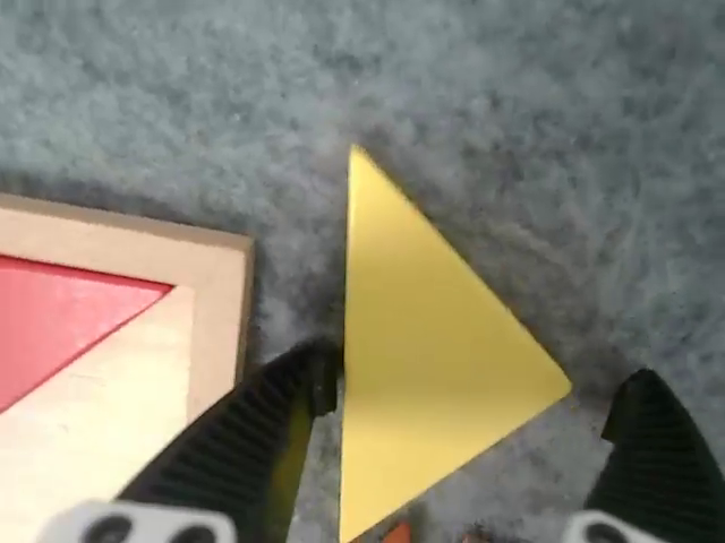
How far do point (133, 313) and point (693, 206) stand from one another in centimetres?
11.2

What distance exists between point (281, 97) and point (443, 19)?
0.033m

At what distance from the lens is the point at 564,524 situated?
128 millimetres

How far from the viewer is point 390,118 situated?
9.7cm

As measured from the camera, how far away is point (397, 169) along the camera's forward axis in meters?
0.100

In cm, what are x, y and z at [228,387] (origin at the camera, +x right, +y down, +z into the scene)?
(-3.0, 2.4, 10.6)

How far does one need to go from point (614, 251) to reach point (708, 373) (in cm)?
3.7

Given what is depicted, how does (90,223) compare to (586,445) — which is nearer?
(90,223)

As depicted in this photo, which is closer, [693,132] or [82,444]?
[693,132]

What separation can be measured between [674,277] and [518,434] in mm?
48

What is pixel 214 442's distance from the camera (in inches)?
3.43

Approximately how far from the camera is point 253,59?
3.72 inches

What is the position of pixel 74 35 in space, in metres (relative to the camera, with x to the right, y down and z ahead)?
(-0.055, -0.044, 0.094)

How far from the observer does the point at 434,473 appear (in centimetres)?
11.6

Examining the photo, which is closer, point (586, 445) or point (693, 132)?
point (693, 132)

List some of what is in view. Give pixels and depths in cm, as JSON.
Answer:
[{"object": "yellow triangle", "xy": [431, 352], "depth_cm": 10.6}]

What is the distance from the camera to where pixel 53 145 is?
0.101 m

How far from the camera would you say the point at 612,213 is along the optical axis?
0.335 ft
